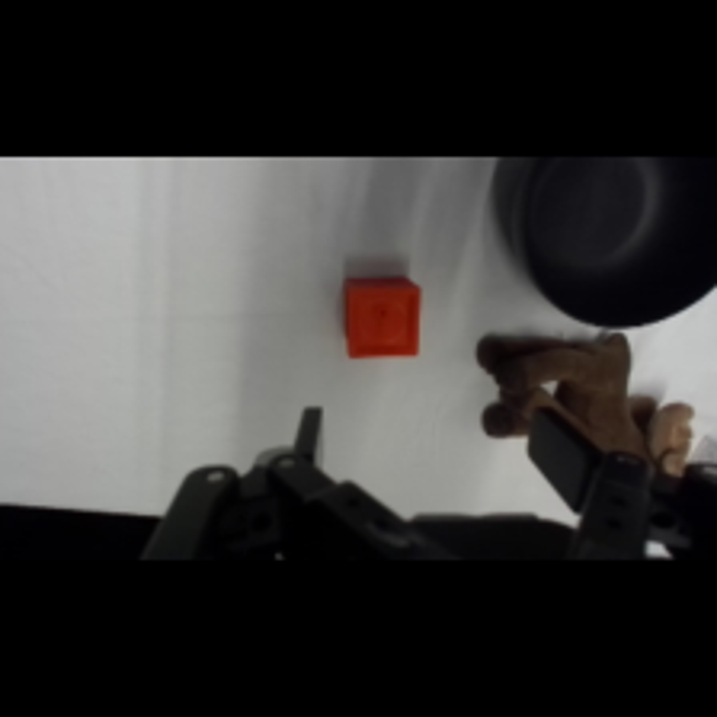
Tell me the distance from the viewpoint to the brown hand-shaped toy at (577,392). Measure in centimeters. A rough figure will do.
roughly 34 cm
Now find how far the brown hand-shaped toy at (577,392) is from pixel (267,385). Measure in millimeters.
roughly 280 mm
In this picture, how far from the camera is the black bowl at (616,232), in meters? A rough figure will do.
roughly 0.33 m
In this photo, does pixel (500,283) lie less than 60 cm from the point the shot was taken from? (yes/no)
yes
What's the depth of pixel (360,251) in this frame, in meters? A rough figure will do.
roughly 0.33 m
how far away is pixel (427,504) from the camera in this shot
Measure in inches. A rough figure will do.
roughly 16 in
